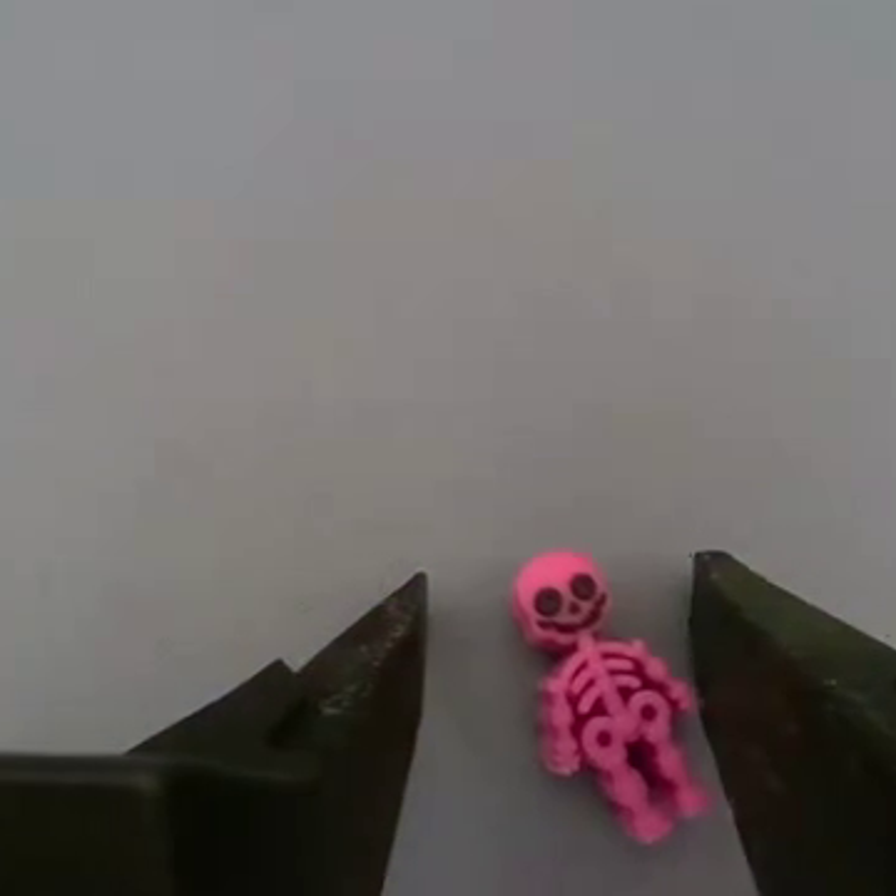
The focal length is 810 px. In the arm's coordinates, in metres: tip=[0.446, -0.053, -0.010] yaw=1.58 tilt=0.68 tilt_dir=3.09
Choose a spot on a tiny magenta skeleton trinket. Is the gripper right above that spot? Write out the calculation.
Tiny magenta skeleton trinket: at (598, 698)
Spot straight below the gripper: (534, 596)
Error right in the picture ~ 0.007 m
Error up in the picture ~ -0.013 m
Picture right, in the arm's axes = (cos(yaw), sin(yaw)) = (cos(1.58), sin(1.58)) = (-0.009, 1.000)
Picture up, in the arm's axes = (-sin(yaw), cos(yaw)) = (-1.000, -0.009)
Move = error right * picture right + error up * picture up = 0.007 * (-0.009, 1.000) + (-0.013) * (-1.000, -0.009) = (0.013, 0.007) m
Goal = tip + move = (0.446, -0.053) + (0.013, 0.007) = (0.459, -0.046) m
Length of the move = sqrt(0.013**2 + 0.007**2) = 0.015 m
Lined up (within 0.02 m)? 0.015 < 0.02, so yes
